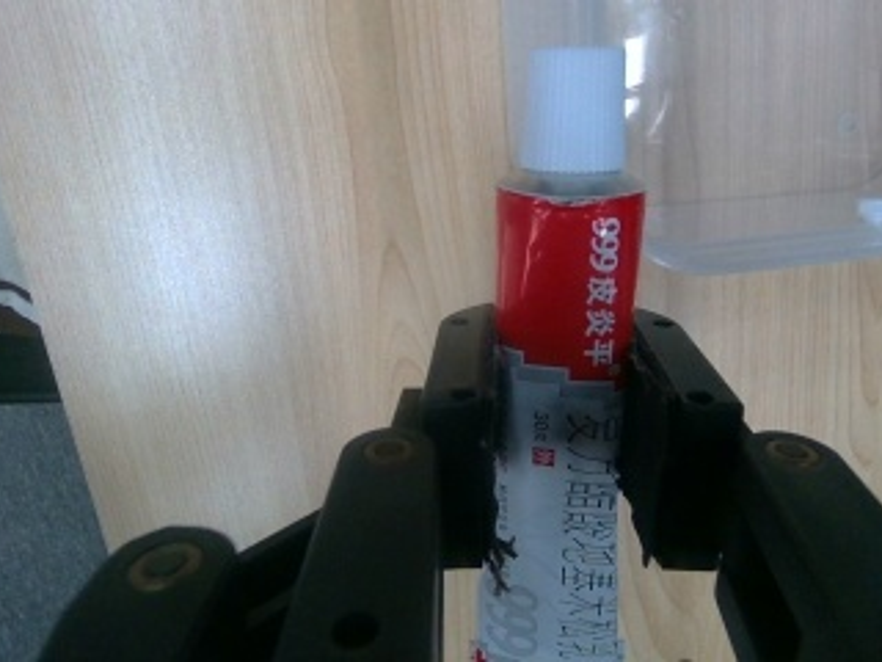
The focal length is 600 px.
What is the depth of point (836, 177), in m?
0.26
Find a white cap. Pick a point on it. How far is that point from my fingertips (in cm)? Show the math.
Where the fingertips would meet: at (542, 365), depth ≈ 11.2 cm
White cap: at (574, 106), depth ≈ 8.3 cm
Ahead = object depth − fingertip depth = 8.3 − 11.2 = -2.9 cm
Right of the fingertips ≈ 0.2 cm
Down from the fingertips ≈ -3.8 cm
Straight-line distance = √(ahead² + right² + down²) = √((-2.9)² + 0.2² + (-3.8)²) = 4.8 cm
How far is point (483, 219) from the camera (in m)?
0.23
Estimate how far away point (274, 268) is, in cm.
22.4
